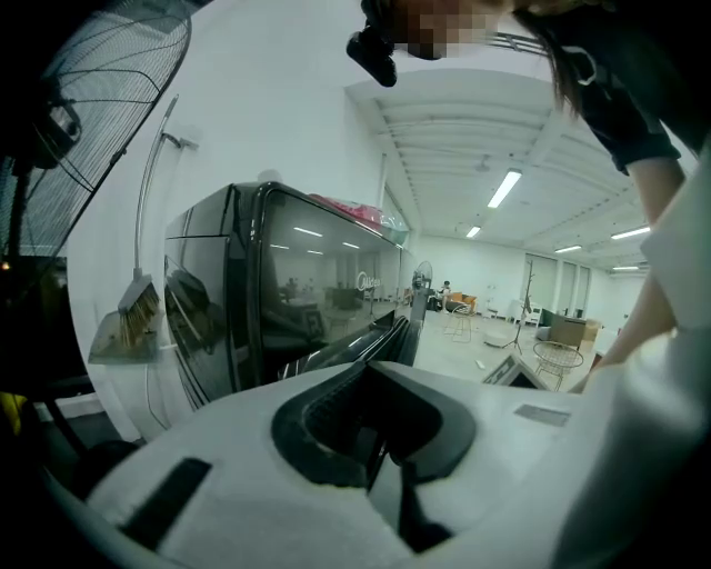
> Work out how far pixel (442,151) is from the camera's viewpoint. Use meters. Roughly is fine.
Pixel (442,151) has a depth from the camera of 1.85 meters.
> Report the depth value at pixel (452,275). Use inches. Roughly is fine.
The depth of pixel (452,275) is 202 inches.
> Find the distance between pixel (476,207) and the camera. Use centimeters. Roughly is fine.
Looking through the camera, pixel (476,207) is about 323 centimeters away.
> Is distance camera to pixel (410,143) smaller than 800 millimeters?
no
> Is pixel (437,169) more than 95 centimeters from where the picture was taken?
yes
